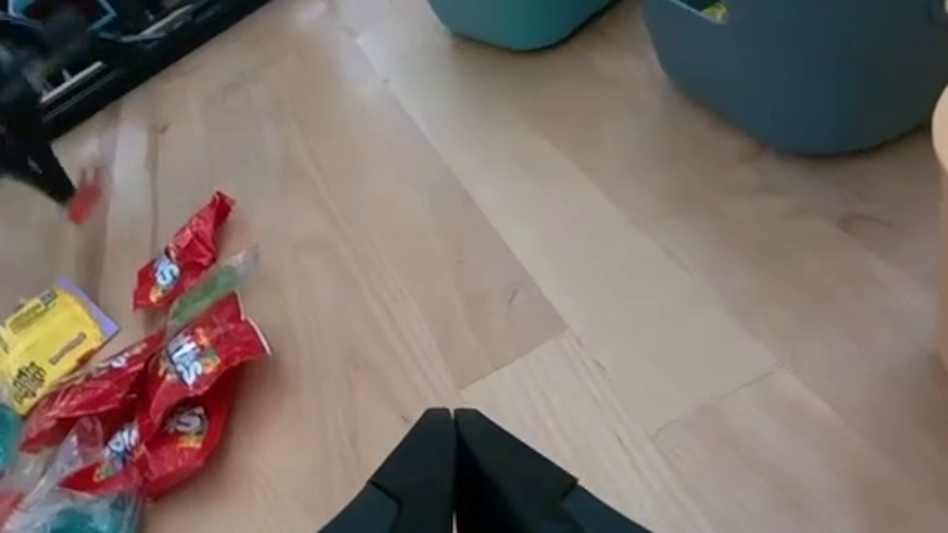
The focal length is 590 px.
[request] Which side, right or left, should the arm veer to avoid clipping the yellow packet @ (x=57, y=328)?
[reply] right
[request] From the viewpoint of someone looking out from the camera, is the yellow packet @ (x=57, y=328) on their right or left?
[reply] left
